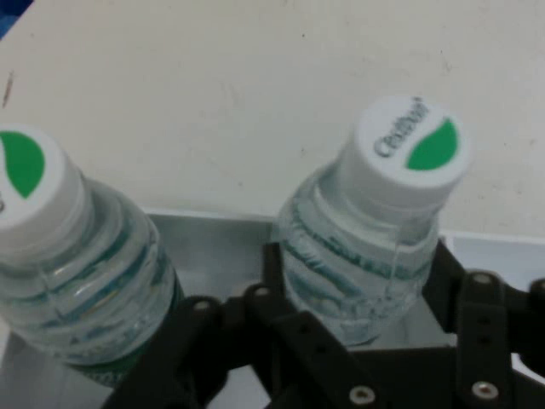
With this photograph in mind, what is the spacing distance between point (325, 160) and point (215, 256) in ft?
0.357

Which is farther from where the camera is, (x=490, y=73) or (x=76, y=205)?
(x=490, y=73)

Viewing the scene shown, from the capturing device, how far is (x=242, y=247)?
0.268 m

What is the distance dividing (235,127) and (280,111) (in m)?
0.034

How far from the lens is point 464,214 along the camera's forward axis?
33.3 centimetres

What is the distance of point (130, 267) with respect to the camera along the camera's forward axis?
0.163 metres

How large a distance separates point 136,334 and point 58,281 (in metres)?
0.046

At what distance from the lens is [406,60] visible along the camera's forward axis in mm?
386

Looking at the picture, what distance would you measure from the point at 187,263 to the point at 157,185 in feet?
0.219

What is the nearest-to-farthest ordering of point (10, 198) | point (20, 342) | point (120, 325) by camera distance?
point (10, 198)
point (120, 325)
point (20, 342)

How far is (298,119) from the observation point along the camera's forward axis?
358 millimetres

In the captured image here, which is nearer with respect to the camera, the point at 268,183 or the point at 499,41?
the point at 268,183

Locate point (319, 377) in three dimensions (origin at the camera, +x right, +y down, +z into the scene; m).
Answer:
(0.009, 0.033, 0.097)

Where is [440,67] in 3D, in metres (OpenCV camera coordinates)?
(0.124, -0.101, 0.384)

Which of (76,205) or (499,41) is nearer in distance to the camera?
(76,205)

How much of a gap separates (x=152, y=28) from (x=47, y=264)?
11.43 inches

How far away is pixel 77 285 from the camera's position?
0.151 m

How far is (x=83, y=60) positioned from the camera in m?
0.373

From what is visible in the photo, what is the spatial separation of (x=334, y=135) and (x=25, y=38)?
0.776ft

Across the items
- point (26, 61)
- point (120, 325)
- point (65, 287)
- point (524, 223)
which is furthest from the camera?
point (26, 61)

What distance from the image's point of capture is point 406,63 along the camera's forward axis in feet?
1.261

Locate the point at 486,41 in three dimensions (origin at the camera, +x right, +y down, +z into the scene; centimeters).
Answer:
(16.3, -12.5, 39.8)

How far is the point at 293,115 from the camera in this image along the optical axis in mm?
359
